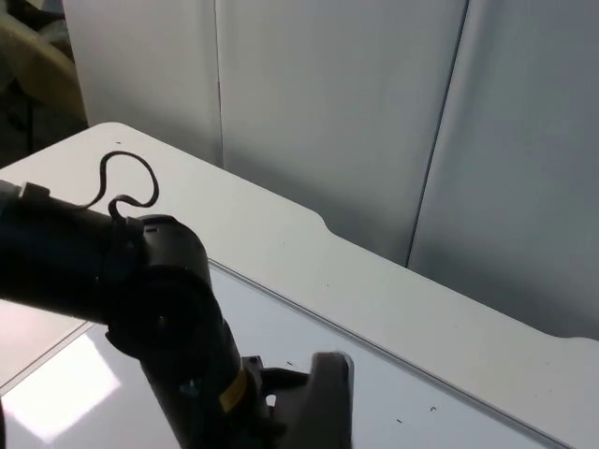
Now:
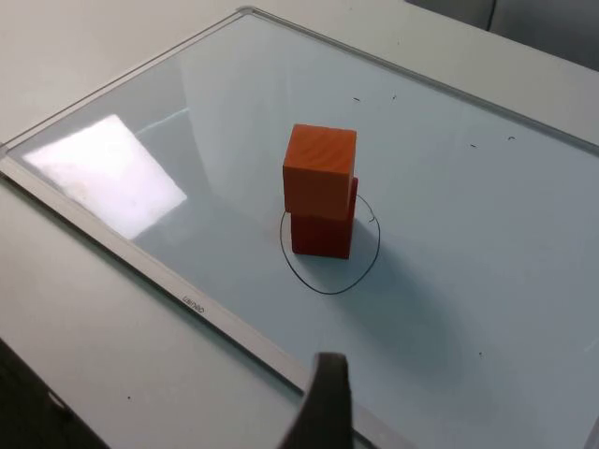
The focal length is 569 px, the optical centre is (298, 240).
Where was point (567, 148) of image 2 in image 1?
[484, 421]
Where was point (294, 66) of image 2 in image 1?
[229, 322]
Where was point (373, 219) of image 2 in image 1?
out of view
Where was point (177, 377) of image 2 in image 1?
out of view
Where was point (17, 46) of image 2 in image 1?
out of view
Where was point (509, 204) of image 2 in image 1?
out of view
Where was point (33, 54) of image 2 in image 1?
out of view
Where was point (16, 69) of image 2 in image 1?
out of view
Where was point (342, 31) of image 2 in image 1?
[274, 274]
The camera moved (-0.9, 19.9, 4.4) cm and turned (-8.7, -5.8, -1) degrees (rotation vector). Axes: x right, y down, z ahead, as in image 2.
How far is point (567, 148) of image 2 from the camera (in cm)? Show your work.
Match in image 1: (484, 421)
Lens distortion: small
Corrected for the turn = (484, 421) rotated by (8.7, 5.8, 1) degrees = (539, 338)
Disparity in y = 338 - 148 = 190 px
Pixels from centre = 338 - 240 = 98 px
Depth = (focal length * move down - pixels from centre * move ahead) / disparity = (569 * 19.9 - 98 * 4.4) / 190 = (11323.1 - 431.2) / 190 = 10891.9 / 190 = 57.3 cm
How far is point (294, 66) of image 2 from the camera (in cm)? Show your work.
Match in image 1: (229, 322)
Lens distortion: small
Corrected for the turn = (229, 322) rotated by (8.7, 5.8, 1) degrees = (287, 234)
Disparity in y = 234 - 66 = 168 px
Pixels from centre = 234 - 240 = -6 px
Depth = (focal length * move down - pixels from centre * move ahead) / disparity = (569 * 19.9 - (-6) * 4.4) / 168 = (11323.1 - (-26.4)) / 168 = 11349.5 / 168 = 67.6 cm
